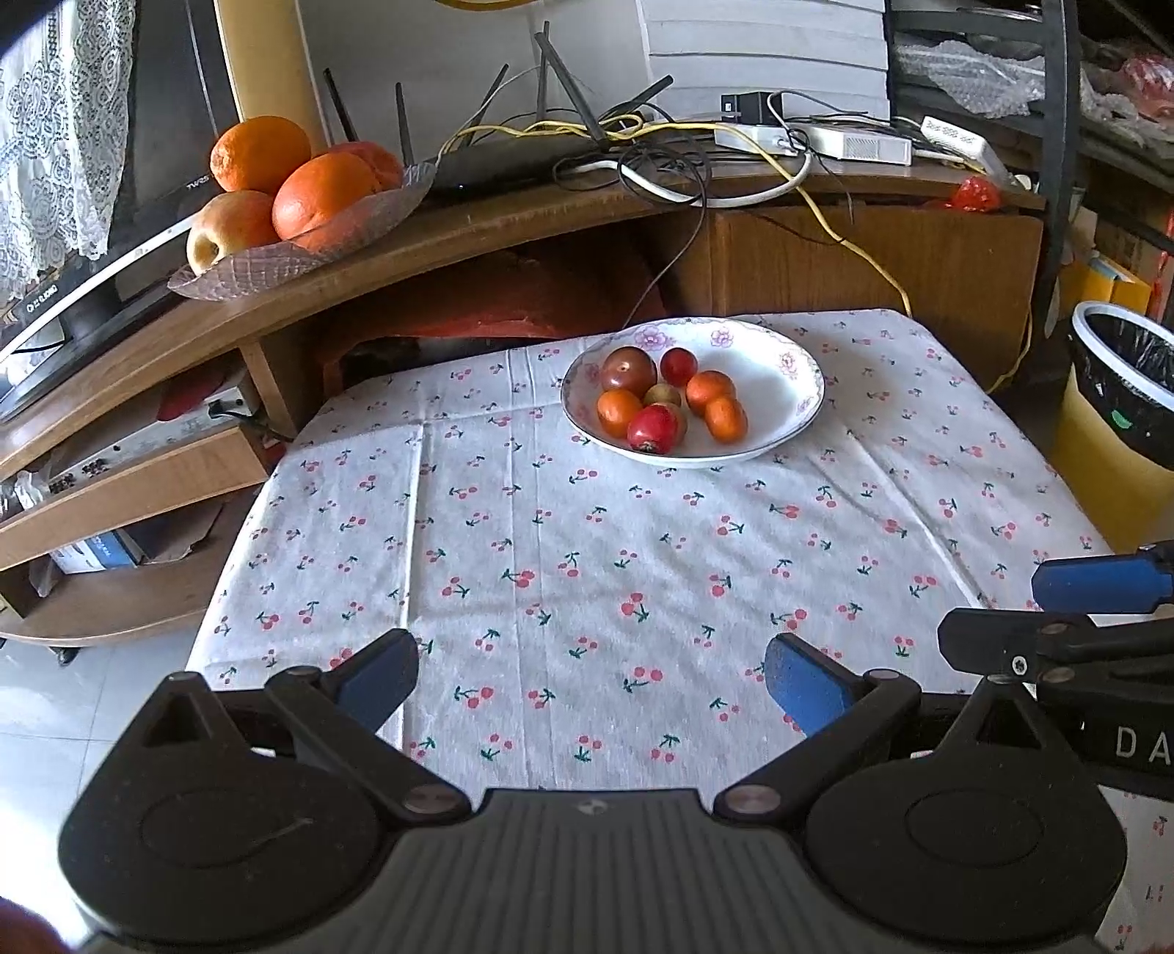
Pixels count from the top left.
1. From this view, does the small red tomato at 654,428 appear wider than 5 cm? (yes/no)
No
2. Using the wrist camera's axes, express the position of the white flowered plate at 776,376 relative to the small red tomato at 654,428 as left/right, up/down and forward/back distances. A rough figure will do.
10 cm right, 5 cm up, 6 cm forward
